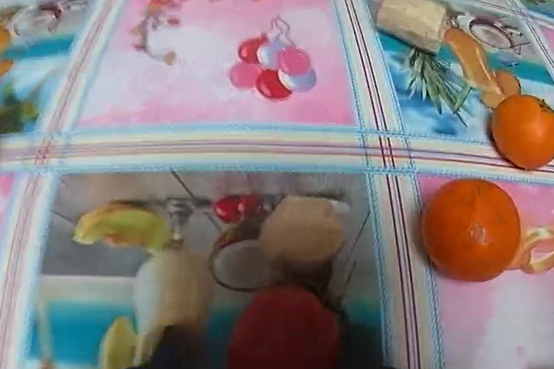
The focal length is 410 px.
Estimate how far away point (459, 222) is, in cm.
11.6
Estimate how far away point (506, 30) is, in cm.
21.4
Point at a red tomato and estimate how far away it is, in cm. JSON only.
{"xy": [282, 354], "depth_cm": 10.1}
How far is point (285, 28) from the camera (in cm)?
19.2
